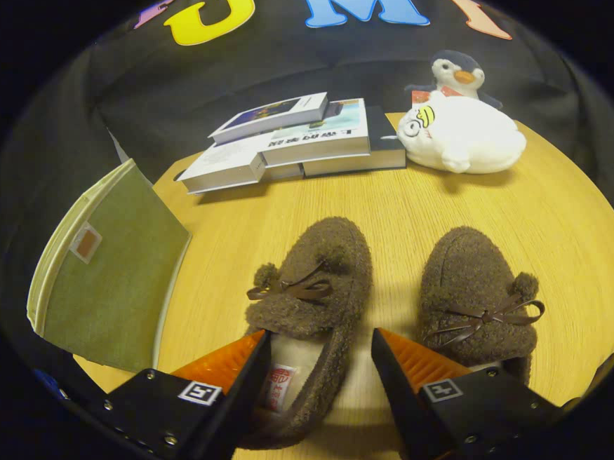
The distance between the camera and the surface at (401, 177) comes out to 301 mm.
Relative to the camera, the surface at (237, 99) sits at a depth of 592 mm.
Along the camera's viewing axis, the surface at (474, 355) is 84 mm out.
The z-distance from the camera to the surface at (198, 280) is 285 mm.
